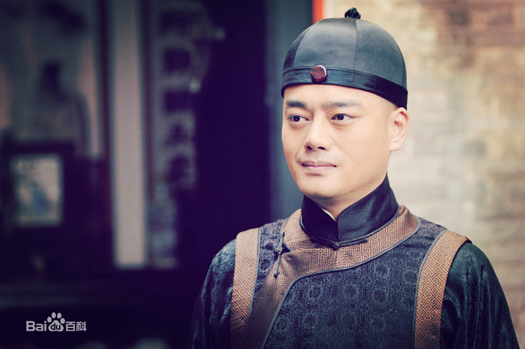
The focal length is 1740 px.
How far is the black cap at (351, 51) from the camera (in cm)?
256.4
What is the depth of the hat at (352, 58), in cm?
256.4
